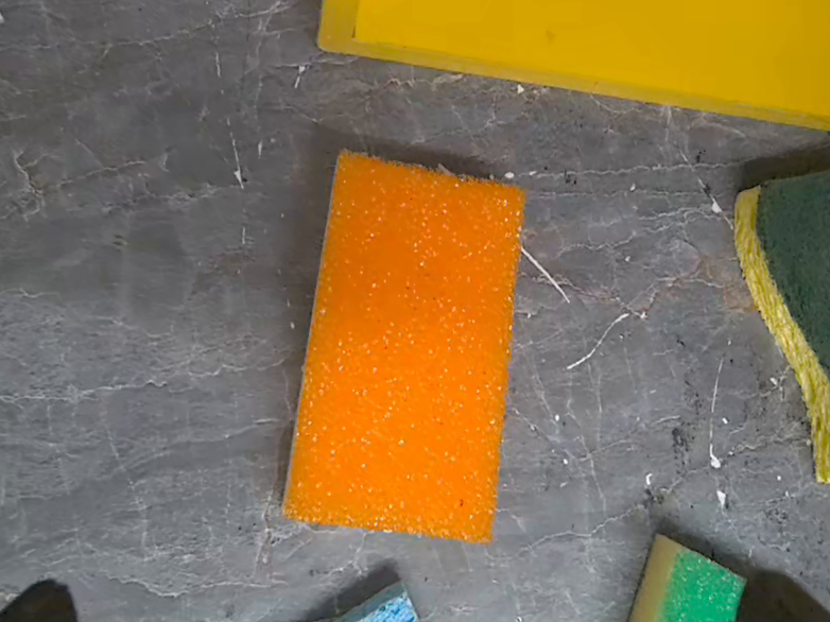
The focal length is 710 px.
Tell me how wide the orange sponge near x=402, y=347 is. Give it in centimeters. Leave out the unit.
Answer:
6.9
